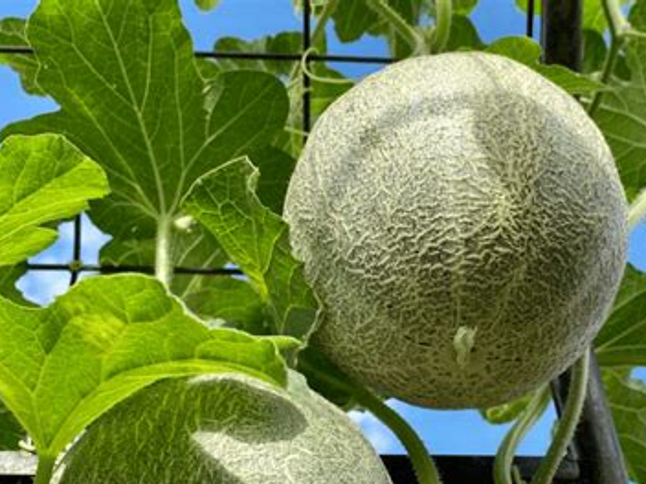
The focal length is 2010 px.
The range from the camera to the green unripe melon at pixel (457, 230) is 31.4 inches.
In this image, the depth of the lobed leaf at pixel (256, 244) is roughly 32.9 inches.
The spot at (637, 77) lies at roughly 39.4 inches from the camera.
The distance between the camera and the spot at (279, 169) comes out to 37.0 inches.
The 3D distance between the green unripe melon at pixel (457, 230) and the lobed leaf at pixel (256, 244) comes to 3.6 inches.
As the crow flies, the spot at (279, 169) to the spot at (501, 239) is 6.9 inches.
